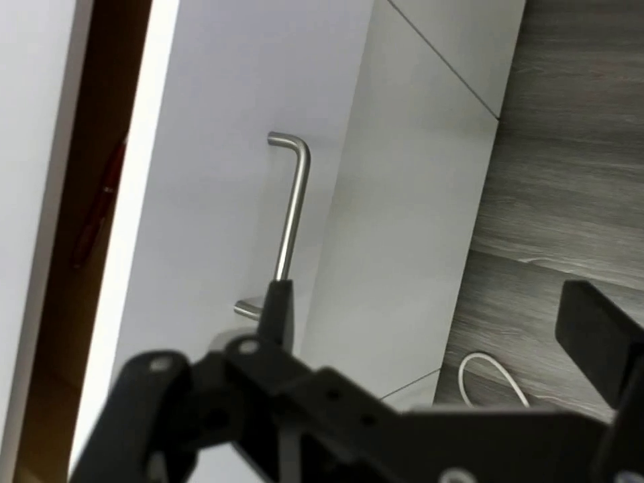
- camera range to the silver bar handle near (294,208): 27.6 centimeters
- distance from camera to pixel (290,418): 9.3 centimeters
- pixel (600,388) distance to camera: 13.3 centimeters
- far object pixel (176,158) vs pixel (316,93): Pixel (316,93)
- depth reading for pixel (421,363): 81.4 centimeters
